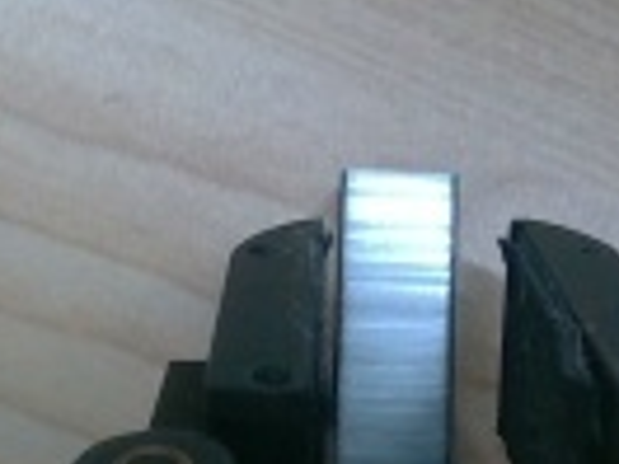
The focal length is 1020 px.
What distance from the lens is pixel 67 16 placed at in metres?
0.122

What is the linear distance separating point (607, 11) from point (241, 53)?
0.044 m

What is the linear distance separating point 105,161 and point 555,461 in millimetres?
63

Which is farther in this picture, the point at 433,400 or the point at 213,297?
the point at 213,297

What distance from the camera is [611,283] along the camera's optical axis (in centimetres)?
8.3

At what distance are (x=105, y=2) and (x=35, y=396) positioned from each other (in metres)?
0.047

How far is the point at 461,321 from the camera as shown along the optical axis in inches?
3.89

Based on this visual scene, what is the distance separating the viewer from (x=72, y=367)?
0.115 m

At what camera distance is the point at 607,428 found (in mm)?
72

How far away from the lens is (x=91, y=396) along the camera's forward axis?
11.4 centimetres

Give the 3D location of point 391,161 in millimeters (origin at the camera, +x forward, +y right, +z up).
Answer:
(118, 10, 8)

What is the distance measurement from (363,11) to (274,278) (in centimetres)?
4.8

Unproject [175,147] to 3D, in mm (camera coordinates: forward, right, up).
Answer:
(119, -15, 10)

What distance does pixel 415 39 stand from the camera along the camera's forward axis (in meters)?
0.121

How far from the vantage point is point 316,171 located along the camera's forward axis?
4.65 inches

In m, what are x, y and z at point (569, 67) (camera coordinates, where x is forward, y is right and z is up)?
(0.120, 0.031, 0.019)

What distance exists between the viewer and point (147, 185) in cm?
11.8

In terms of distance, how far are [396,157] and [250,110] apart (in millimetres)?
18
